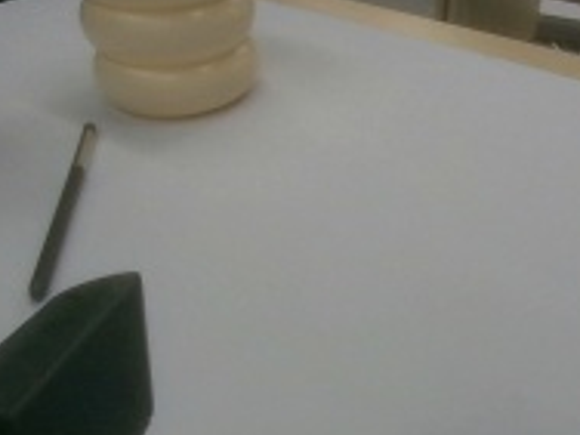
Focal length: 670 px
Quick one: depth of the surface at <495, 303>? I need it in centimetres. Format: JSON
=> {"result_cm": 27.0}
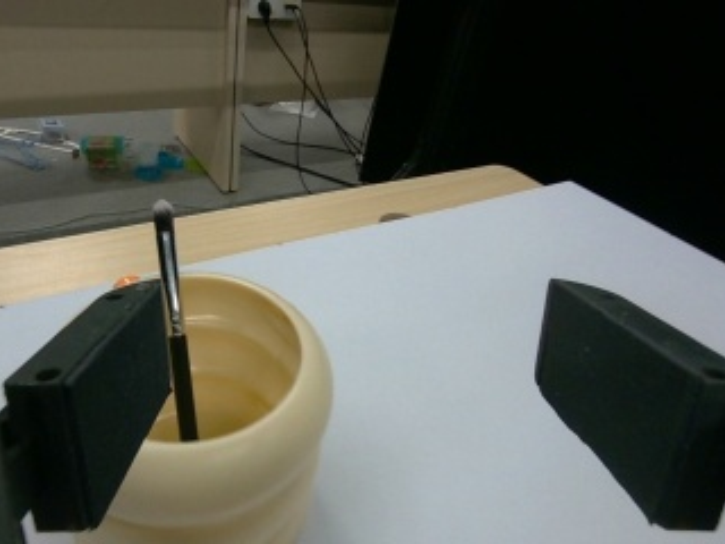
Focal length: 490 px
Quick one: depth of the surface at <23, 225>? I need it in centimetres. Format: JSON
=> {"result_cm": 137.7}
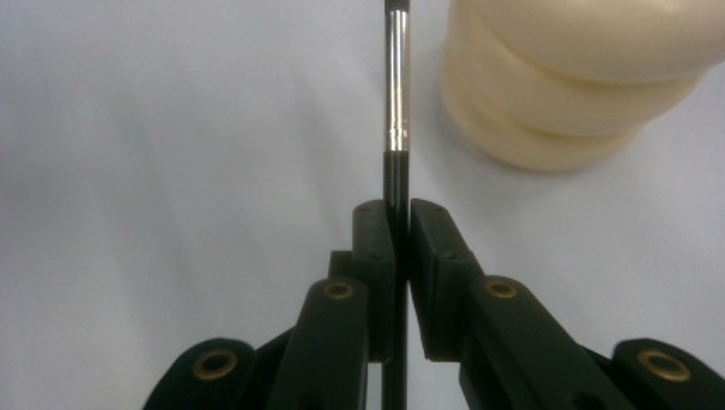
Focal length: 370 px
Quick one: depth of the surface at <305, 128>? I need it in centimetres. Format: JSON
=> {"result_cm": 20.1}
